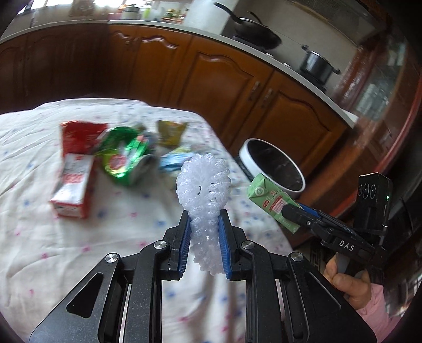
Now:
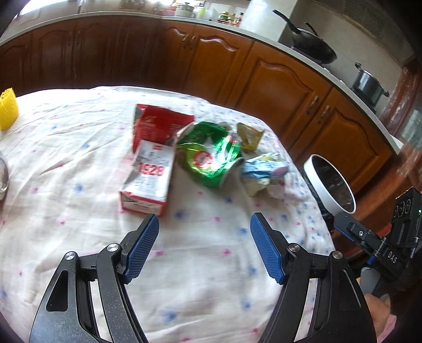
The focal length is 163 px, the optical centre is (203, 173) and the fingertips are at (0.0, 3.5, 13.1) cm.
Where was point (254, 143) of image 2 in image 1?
[177, 137]
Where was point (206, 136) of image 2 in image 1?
[120, 140]
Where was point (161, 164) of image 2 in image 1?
[82, 172]
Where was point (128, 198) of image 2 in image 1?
[57, 205]
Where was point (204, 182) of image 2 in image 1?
[120, 182]
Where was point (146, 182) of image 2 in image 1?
[69, 189]
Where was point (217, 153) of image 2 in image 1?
[129, 154]
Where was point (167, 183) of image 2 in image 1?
[84, 188]
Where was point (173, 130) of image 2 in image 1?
[92, 140]
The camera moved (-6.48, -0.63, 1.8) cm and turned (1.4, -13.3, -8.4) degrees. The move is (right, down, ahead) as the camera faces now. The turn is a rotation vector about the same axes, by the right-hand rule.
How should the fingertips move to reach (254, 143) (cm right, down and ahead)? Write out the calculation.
In image 1: (177, 137)
Lens distortion: too large to triangulate
Depth: about 28.4 cm
Right of the camera: about 9.4 cm
Down from the camera: about -5.5 cm
Offset = (right, down, depth) - fingertips = (9.4, -5.5, 28.4) - (0.0, 3.5, 13.1) = (9.4, -9.0, 15.3) cm
Between the fingers? no
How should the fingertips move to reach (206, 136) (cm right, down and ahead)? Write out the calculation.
In image 1: (120, 140)
Lens distortion: too large to triangulate
Depth: about 21.2 cm
Right of the camera = (x - centre x) * depth / focal length = (206 - 203) * 21.2 / 163 = 0.4 cm
Down from the camera = (y - centre y) * depth / focal length = (136 - 173) * 21.2 / 163 = -4.8 cm
Offset = (right, down, depth) - fingertips = (0.4, -4.8, 21.2) - (0.0, 3.5, 13.1) = (0.4, -8.3, 8.1) cm
Between the fingers? no
